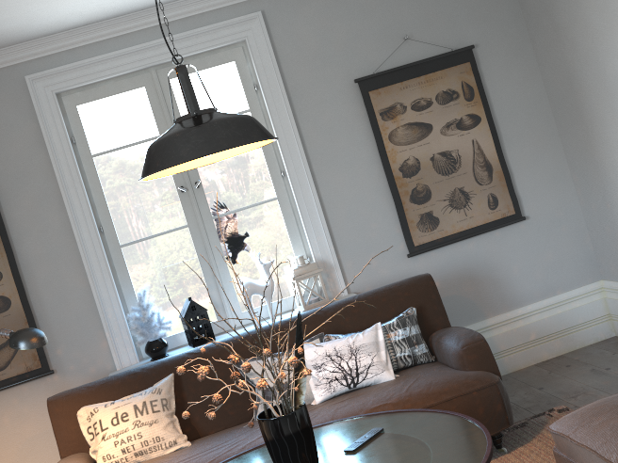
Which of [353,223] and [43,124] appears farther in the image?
[353,223]

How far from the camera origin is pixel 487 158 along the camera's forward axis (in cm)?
520

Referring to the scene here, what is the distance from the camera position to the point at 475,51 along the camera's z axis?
5221mm

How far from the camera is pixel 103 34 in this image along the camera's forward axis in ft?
15.8

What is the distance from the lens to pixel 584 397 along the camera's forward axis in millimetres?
4409

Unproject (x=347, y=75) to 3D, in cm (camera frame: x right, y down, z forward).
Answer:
(23, -95, 509)

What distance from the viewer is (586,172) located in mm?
5128

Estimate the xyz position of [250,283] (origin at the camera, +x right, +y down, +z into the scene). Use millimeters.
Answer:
(-341, 301, 4823)

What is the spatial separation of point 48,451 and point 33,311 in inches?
31.9

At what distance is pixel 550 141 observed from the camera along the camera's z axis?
17.4 ft

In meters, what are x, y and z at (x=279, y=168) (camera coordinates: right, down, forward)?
(-0.18, -0.38, 5.07)

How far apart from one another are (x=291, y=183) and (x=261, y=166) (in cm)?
22

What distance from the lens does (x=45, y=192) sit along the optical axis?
4808mm

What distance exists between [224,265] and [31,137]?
1352 millimetres

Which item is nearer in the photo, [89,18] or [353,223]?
[89,18]

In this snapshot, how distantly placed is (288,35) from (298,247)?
4.24ft

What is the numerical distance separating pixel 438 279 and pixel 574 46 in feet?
5.20

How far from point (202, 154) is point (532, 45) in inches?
130

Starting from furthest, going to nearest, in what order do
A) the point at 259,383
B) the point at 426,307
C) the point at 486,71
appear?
the point at 486,71 → the point at 426,307 → the point at 259,383

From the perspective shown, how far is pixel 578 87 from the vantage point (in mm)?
4896

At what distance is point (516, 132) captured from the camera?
527 cm

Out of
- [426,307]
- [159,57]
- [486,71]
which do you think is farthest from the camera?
[486,71]

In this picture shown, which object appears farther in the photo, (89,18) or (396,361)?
(89,18)
